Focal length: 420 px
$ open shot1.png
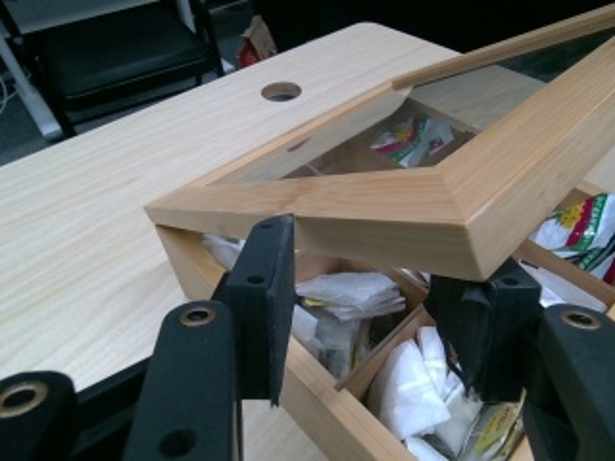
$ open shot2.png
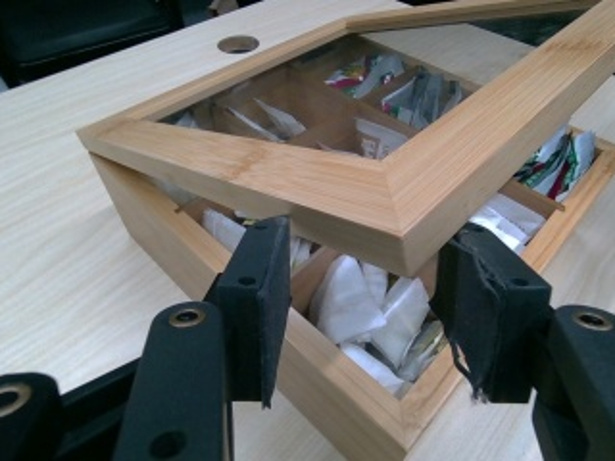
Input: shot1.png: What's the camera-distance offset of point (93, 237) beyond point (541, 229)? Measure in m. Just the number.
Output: 0.094
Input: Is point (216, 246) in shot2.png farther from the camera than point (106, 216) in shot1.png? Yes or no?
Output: No
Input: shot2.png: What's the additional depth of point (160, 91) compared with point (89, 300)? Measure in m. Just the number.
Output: 0.166
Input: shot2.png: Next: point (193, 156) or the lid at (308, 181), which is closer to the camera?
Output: lid at (308, 181)
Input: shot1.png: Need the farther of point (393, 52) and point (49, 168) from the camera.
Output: point (393, 52)
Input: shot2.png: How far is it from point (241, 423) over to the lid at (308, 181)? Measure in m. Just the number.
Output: 0.157
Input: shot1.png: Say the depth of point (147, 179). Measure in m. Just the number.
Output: 0.408
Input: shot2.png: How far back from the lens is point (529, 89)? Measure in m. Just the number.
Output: 0.122
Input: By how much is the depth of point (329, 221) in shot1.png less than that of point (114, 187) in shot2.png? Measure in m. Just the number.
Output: 0.154
